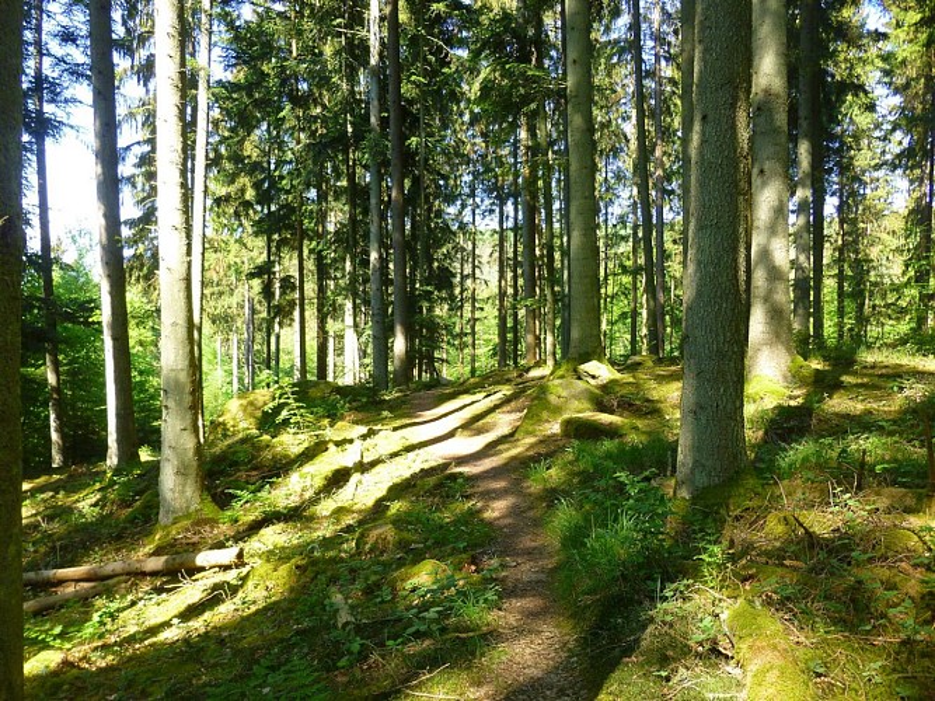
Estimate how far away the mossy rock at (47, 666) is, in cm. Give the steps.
Edges: (24, 671), (65, 653)
Real span: about 35.8 cm
Span in pixels = sqrt((65 - 24)^2 + (671 - 653)^2) = 45 px
Focal length: about 520 px
Distance from the camera = focal length * real span / span in pixels = 520 * 35.8 / 45 = 413.7 cm
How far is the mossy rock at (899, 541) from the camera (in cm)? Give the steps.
Edges: (875, 547), (931, 548)
Real span: about 33.9 cm
Span in pixels = sqrt((931 - 875)^2 + (548 - 547)^2) = 56 px
Distance from the camera = focal length * real span / span in pixels = 520 * 33.9 / 56 = 314.8 cm
